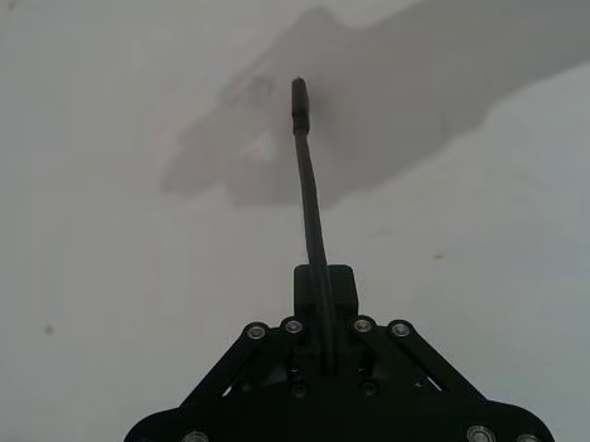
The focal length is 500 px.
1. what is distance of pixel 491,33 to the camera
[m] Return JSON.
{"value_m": 0.206}
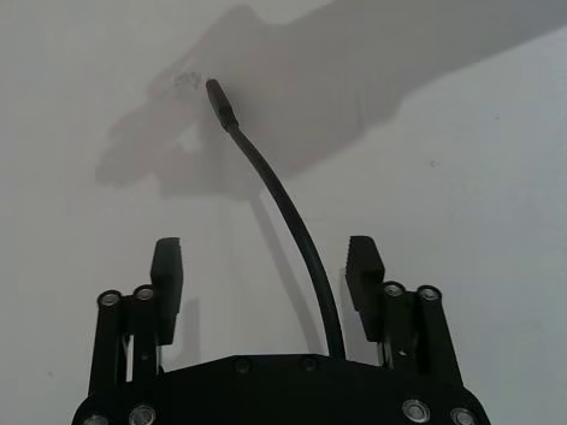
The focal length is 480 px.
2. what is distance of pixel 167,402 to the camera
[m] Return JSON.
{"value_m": 0.110}
